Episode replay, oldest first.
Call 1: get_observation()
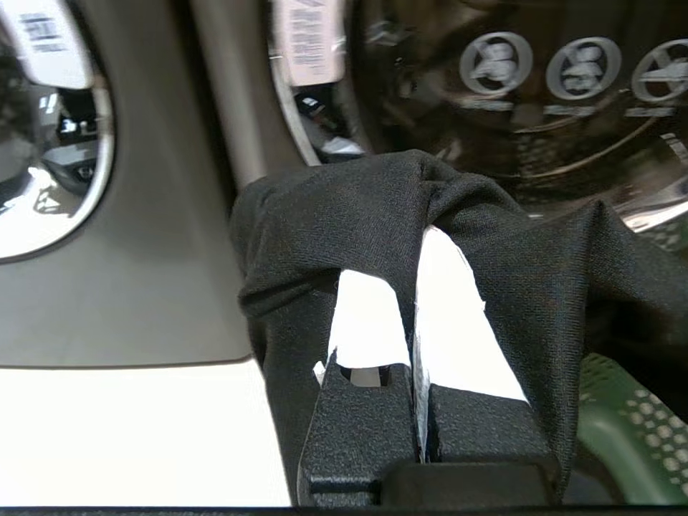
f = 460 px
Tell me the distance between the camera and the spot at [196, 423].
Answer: 776 mm.
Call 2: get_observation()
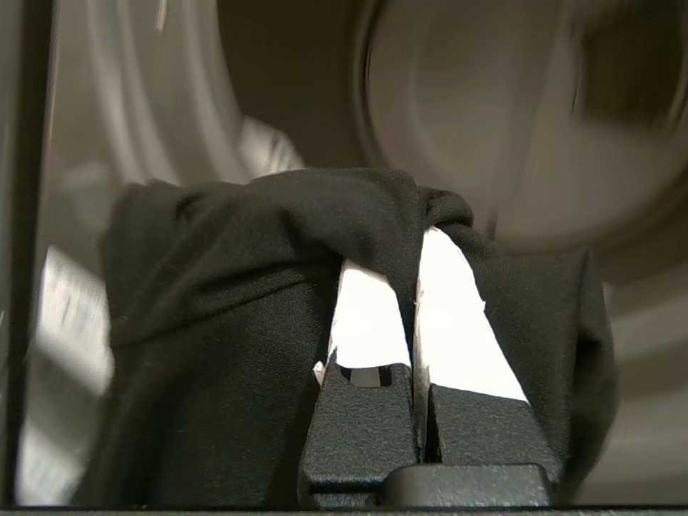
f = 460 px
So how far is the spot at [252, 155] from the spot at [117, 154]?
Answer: 108 mm.
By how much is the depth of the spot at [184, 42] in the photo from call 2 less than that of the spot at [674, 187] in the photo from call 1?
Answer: 121 mm.
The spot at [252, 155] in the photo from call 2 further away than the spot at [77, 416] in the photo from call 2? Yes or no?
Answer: No.
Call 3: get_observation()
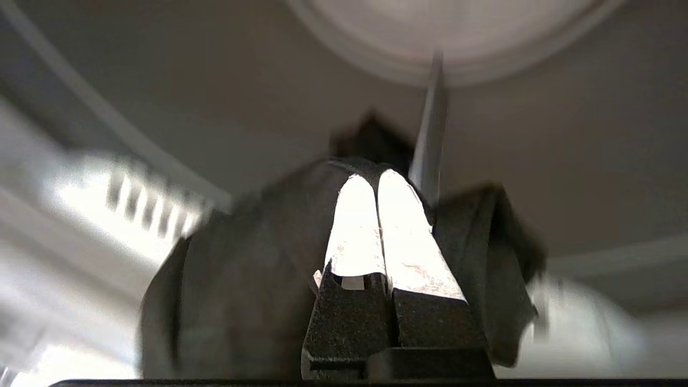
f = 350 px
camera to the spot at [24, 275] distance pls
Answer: 220 mm.
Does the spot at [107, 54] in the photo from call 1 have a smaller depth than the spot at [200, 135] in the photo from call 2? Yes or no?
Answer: No.
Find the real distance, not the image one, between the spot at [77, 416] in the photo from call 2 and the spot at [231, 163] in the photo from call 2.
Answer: 323 mm.
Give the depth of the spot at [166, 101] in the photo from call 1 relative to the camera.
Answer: 491 mm.
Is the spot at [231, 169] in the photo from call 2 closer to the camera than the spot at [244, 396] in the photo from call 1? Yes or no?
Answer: Yes.
